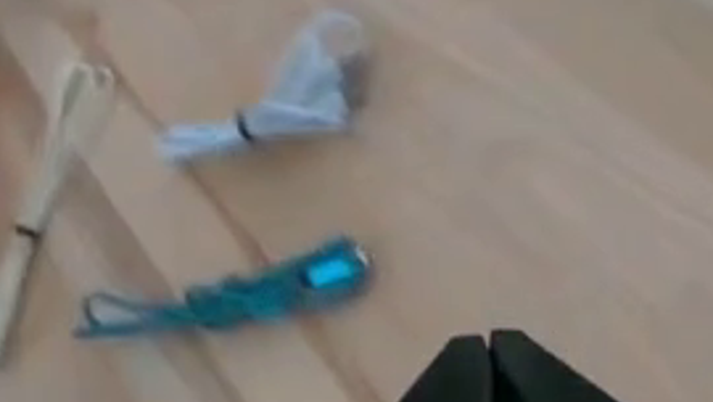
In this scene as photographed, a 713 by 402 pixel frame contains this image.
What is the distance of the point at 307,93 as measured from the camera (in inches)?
14.55

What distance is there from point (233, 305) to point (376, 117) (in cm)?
10.2

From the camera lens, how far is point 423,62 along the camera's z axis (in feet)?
1.204

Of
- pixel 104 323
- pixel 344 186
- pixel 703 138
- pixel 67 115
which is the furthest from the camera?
pixel 67 115

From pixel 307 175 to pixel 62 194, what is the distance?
0.169 m

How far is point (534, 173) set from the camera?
1.056 ft

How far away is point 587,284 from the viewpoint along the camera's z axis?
29.8 centimetres

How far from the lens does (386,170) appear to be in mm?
361

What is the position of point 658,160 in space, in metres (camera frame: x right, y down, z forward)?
(0.106, -0.014, 0.296)

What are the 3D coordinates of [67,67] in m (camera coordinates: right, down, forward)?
(-0.169, -0.078, 0.510)

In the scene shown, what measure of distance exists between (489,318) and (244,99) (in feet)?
0.572

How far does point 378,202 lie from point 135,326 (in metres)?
0.134

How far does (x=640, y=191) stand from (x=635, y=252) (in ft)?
0.072

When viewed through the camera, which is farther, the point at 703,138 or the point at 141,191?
the point at 141,191

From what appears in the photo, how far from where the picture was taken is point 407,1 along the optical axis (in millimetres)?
382

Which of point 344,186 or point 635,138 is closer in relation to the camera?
point 635,138

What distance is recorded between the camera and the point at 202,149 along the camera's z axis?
15.65 inches

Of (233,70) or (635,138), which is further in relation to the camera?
(233,70)

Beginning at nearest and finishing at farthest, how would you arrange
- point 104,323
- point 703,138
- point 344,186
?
point 703,138, point 344,186, point 104,323

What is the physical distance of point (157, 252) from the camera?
42.2 cm

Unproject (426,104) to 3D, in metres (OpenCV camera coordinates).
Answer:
(0.030, -0.040, 0.360)

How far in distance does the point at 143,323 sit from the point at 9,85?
0.219 meters

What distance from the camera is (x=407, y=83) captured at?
36.9cm
